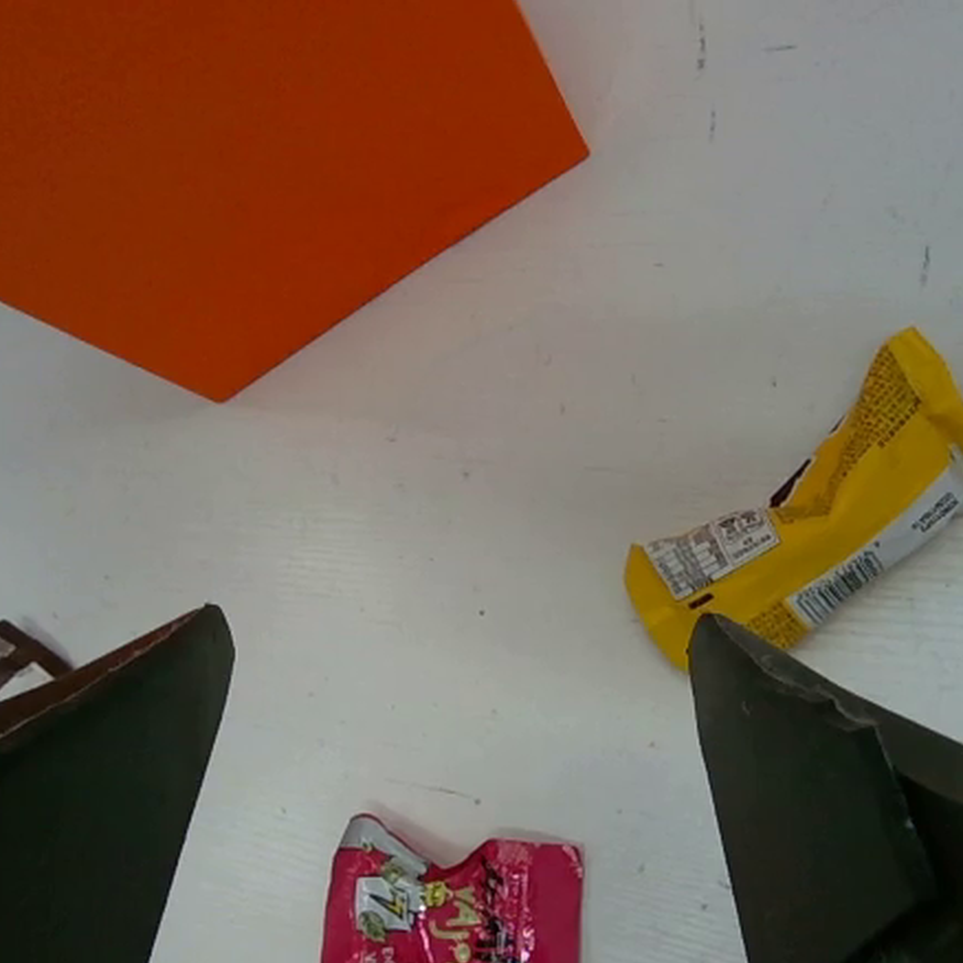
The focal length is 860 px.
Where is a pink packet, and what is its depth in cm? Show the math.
Location: (454, 959)
Edge pixels: (326, 933), (578, 948)
Size in pixels = √((578 − 326)² + (948 − 933)²) = 252 px
Actual size ≈ 9.4 cm
Distance = focal length × actual size ÷ size in pixels = 860 × 9.4 ÷ 252 = 32.1 cm
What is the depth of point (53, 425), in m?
0.462
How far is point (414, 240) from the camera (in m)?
0.373
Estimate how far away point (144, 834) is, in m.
0.113
